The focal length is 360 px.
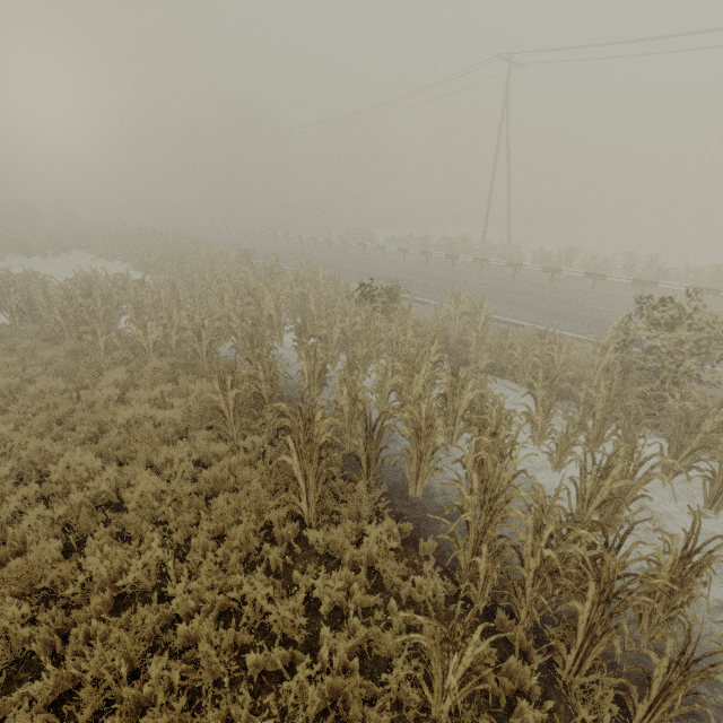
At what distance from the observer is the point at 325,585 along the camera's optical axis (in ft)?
14.5

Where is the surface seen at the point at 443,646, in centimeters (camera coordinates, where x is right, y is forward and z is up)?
(85, 377, -297)

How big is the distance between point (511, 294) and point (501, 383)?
7931 millimetres

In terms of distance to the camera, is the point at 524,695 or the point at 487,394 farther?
the point at 487,394

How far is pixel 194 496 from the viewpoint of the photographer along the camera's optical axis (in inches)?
225

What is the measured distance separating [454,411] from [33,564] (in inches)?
258

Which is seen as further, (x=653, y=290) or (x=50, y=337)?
(x=653, y=290)

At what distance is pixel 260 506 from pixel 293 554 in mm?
878

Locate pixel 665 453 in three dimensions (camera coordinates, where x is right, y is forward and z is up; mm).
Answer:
(6284, 7461, -1900)

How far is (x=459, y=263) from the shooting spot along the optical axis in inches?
972

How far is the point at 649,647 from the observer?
13.7ft

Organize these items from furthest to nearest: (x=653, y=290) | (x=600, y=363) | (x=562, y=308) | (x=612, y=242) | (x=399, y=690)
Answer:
(x=612, y=242), (x=653, y=290), (x=562, y=308), (x=600, y=363), (x=399, y=690)

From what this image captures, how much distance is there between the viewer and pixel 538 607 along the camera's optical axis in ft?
13.4

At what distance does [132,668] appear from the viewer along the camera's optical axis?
154 inches

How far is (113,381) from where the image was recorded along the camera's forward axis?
8.71 meters

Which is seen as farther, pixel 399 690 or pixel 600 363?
pixel 600 363

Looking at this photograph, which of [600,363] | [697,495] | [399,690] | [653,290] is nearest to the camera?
[399,690]

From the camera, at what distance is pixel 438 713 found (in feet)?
11.5

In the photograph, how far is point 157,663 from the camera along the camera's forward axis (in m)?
3.72

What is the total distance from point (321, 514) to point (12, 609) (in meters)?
3.64
